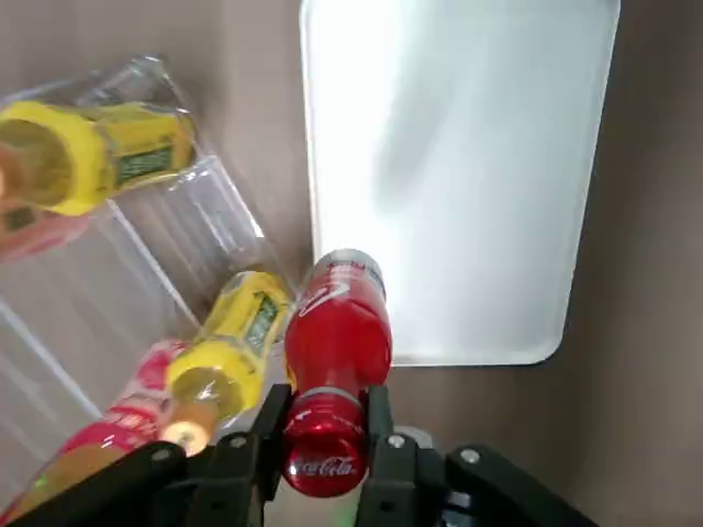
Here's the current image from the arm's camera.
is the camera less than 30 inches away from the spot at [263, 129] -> Yes
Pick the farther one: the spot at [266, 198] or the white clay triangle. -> Not found
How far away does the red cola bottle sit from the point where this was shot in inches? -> 7.0 inches
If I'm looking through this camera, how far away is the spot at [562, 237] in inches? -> 16.9 inches
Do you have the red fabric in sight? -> No
